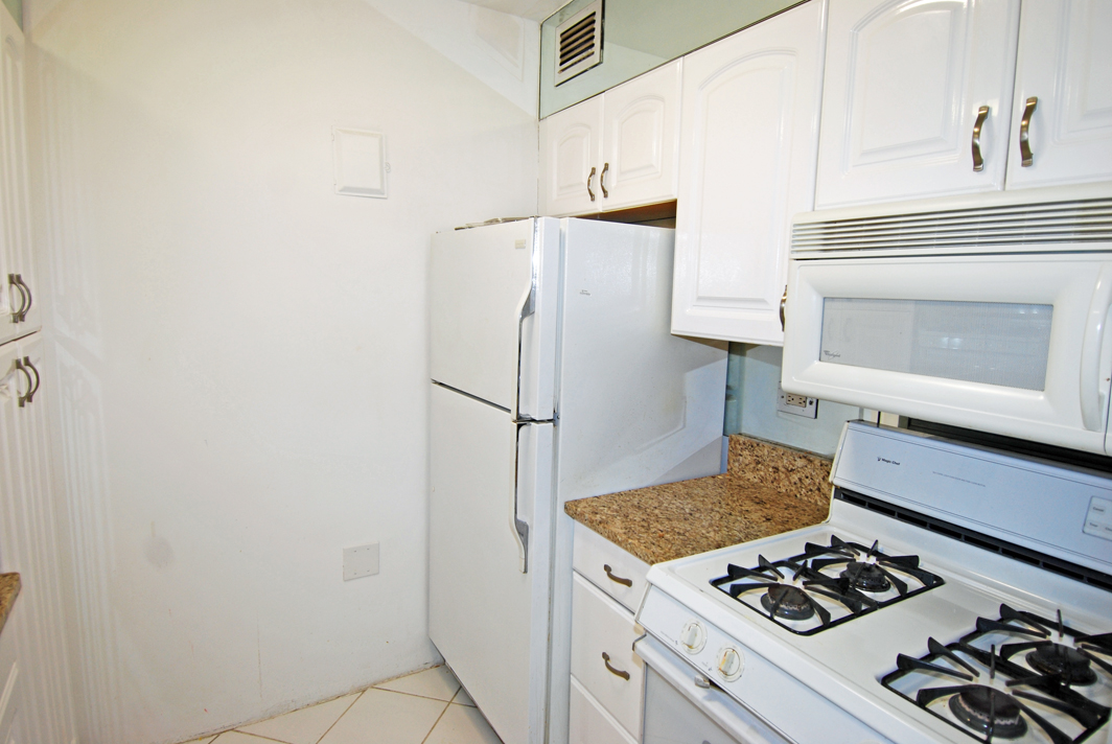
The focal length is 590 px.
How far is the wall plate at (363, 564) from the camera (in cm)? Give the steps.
Edges: (378, 543), (343, 580)
Real size ≈ 18.5 cm
Apparent size = √((378 − 343)² + (580 − 543)²) = 51 px
Distance from the camera = focal length × real size ÷ apparent size = 590 × 18.5 ÷ 51 = 214.0 cm
